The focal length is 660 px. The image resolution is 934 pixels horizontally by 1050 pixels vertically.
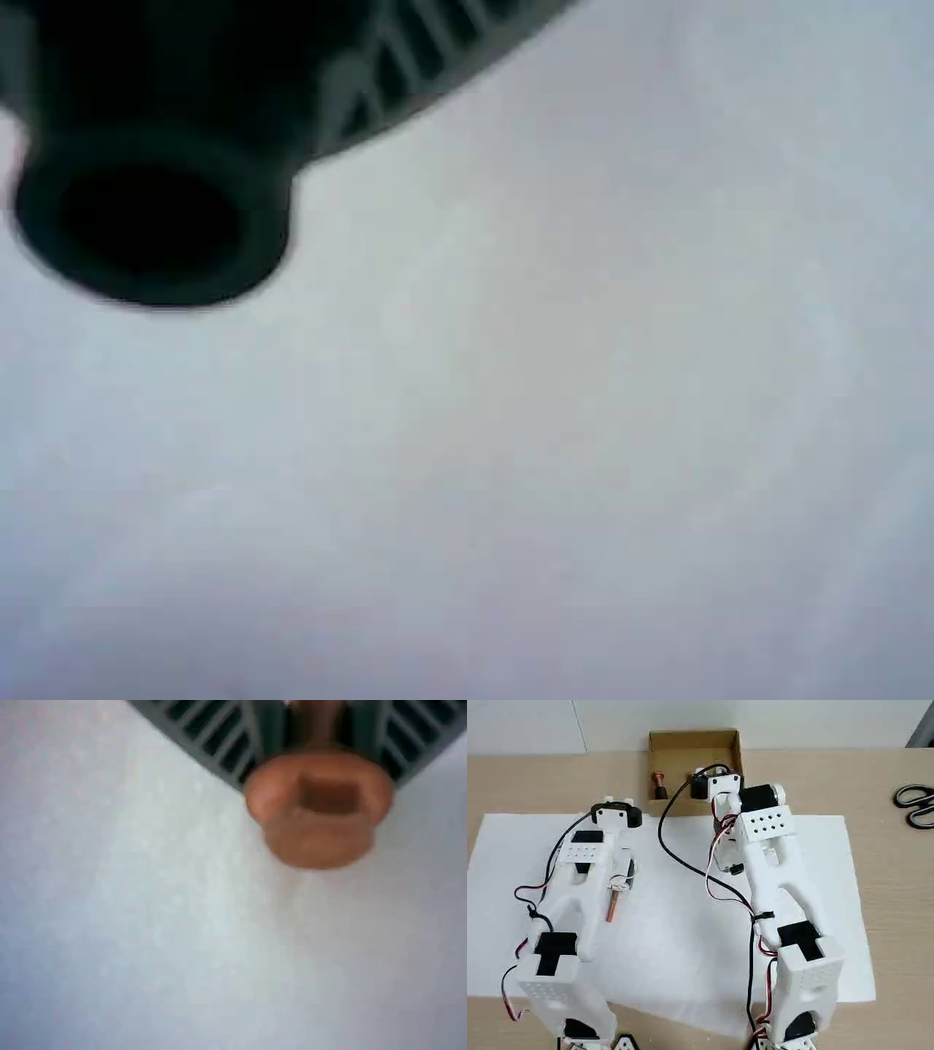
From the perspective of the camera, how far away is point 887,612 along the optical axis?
0.234 metres

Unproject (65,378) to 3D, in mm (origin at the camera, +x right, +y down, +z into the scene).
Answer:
(-126, 12, 214)

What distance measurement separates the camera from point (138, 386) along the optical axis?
213mm

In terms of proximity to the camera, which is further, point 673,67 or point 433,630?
point 433,630

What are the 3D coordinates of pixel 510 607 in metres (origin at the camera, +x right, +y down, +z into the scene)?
(0.019, 0.096, 0.239)

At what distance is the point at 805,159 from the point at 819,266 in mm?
31

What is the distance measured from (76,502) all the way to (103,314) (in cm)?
7.1

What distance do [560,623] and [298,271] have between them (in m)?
0.156

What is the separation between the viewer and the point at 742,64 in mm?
175

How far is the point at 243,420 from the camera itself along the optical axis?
216 mm

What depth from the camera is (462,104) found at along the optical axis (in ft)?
0.590

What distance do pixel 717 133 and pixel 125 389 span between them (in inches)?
7.64

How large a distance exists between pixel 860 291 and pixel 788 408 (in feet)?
0.132

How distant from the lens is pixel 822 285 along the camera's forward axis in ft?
0.638

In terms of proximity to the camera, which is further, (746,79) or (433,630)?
(433,630)

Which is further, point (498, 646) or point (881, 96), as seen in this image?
point (498, 646)

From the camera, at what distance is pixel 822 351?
201 mm

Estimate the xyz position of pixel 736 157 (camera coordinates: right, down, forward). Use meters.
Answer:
(0.076, -0.050, 0.183)

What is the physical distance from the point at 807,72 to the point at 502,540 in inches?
6.63

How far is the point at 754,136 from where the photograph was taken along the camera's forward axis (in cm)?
18.1

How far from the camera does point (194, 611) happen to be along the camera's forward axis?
24.5 cm
